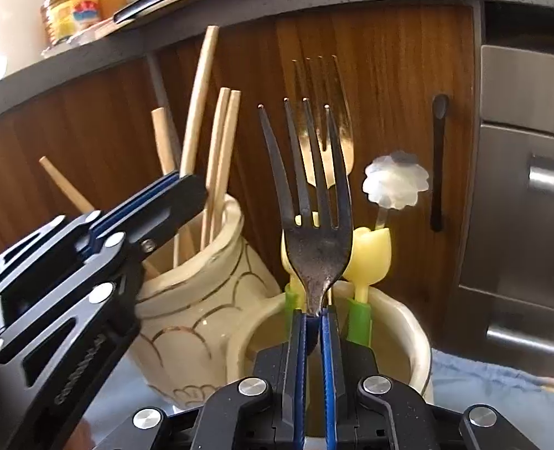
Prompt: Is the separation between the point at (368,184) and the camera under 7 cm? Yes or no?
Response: No.

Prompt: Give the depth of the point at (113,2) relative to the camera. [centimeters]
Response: It's 70.7 cm away.

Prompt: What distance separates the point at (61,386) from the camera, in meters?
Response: Maybe 0.074 m.

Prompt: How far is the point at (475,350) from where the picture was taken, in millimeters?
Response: Depth: 422 mm.

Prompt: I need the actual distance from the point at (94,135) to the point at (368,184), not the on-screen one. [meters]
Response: About 0.466 m.

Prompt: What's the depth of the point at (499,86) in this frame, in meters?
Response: Close to 0.242 m.

